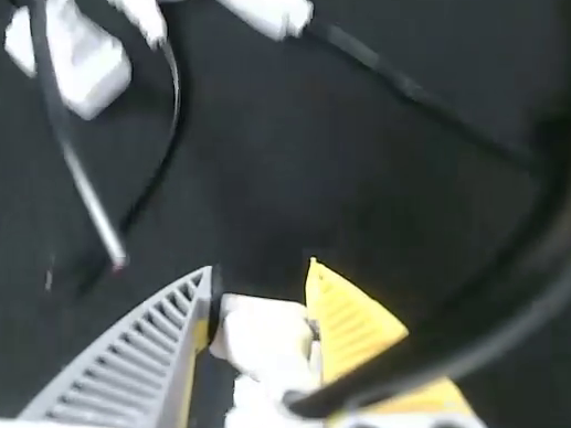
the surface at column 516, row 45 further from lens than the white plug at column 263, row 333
yes

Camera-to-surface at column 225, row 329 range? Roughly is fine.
around 5 inches

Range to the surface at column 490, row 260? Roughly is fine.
around 8 inches

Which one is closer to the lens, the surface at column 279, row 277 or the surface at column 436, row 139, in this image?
the surface at column 279, row 277

